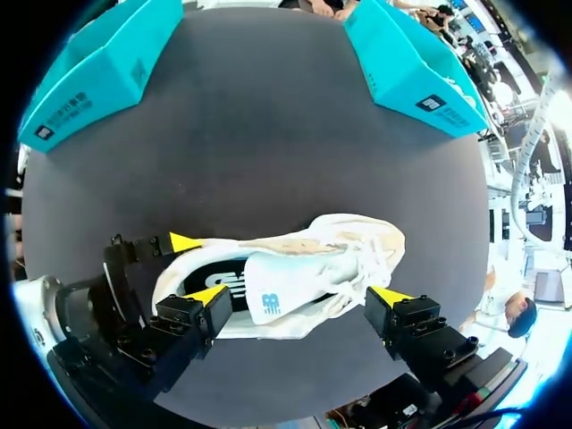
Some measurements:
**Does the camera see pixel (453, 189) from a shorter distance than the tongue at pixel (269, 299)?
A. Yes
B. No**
B.

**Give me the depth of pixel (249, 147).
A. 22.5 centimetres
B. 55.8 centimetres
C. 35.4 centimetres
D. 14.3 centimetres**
A.

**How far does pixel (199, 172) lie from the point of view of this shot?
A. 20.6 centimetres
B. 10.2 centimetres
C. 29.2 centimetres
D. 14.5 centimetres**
A.

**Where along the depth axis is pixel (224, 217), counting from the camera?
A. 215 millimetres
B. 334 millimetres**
A.

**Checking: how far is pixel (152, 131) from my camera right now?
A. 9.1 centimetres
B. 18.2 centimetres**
B.

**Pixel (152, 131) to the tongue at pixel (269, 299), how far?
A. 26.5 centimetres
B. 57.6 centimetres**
A.

